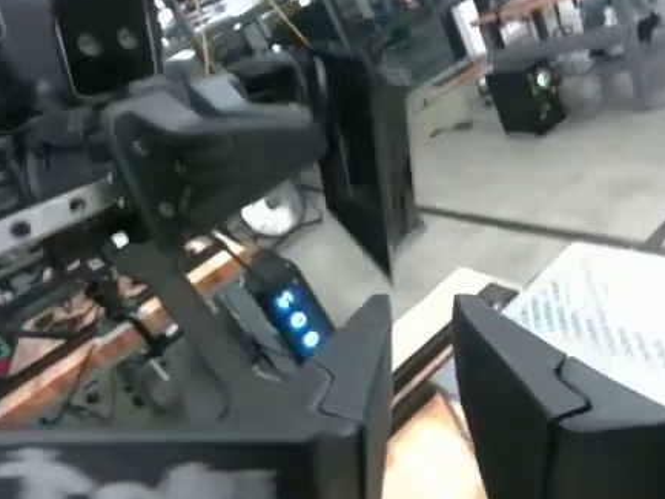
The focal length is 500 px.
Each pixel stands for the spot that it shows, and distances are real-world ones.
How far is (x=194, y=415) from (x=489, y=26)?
3293 millimetres

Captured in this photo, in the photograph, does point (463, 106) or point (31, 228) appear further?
point (463, 106)

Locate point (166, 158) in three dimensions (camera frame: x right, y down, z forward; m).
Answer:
(-0.063, -0.035, 0.197)

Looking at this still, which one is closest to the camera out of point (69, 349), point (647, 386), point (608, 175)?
point (647, 386)

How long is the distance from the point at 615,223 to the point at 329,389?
7.894ft

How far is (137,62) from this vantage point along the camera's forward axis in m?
0.231

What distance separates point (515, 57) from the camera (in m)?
3.357

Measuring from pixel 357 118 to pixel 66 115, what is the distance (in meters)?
0.136

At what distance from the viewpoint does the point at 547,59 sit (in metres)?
3.198

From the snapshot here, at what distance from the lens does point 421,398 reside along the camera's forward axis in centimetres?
65.9

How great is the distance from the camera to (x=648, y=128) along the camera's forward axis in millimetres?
2658

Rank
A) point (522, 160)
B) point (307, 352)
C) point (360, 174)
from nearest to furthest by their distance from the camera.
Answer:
point (360, 174), point (307, 352), point (522, 160)

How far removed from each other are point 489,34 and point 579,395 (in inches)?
162.24

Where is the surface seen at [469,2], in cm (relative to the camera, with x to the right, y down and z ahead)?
(126.1, -227.7, 440.6)

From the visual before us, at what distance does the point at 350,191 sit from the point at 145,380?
292.7cm

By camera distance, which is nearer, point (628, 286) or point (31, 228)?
point (31, 228)

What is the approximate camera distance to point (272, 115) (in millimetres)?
182

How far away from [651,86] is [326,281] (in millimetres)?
2398

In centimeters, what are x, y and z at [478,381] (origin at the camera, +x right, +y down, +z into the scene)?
(2.6, 2.3, 8.6)

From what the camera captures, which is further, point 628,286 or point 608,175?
point 608,175

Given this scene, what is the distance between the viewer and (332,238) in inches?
140.85

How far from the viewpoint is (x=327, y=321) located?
2339 millimetres

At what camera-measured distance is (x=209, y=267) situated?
1589 millimetres
